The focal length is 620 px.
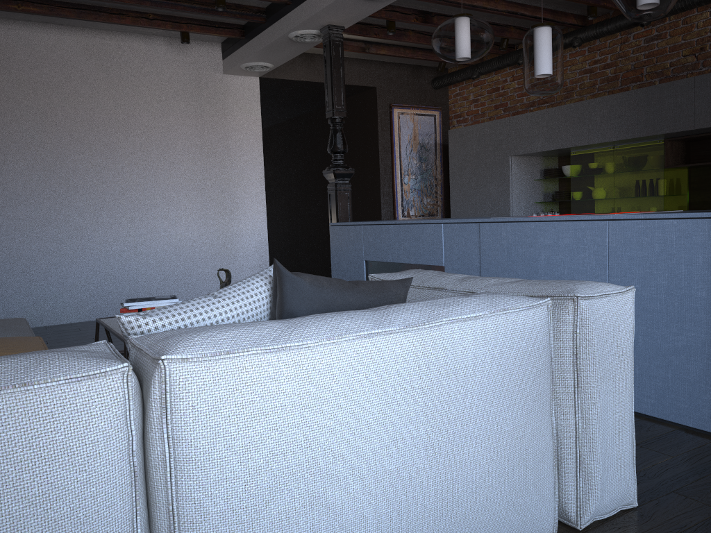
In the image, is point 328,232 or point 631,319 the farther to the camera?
point 328,232

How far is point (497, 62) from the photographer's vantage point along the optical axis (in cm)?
680

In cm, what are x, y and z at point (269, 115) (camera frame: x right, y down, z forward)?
(-127, -228, 907)

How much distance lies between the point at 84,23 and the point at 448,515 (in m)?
5.69

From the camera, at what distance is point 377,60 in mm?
7365

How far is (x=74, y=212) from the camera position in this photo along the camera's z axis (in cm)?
574

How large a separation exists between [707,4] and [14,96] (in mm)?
5873

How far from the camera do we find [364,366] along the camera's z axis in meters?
1.30

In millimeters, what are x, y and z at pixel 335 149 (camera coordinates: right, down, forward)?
(-164, -971, 4942)

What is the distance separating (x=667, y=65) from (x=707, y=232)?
387 centimetres

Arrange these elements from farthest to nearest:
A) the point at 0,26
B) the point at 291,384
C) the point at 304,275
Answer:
the point at 0,26
the point at 304,275
the point at 291,384

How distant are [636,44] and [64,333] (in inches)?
225

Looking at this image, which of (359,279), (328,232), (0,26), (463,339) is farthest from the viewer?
(328,232)

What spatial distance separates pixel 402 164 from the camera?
7565 millimetres

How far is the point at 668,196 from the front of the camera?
5.21m

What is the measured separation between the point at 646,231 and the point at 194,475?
2.06m

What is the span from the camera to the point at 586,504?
1.68 metres

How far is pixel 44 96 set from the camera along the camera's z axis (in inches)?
219

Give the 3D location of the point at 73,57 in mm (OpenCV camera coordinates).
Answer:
(-2598, -1957, 5668)

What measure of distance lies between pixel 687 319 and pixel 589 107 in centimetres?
347

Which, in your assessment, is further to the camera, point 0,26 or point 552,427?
point 0,26

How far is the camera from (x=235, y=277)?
21.6ft

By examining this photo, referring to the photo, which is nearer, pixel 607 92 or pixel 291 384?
pixel 291 384
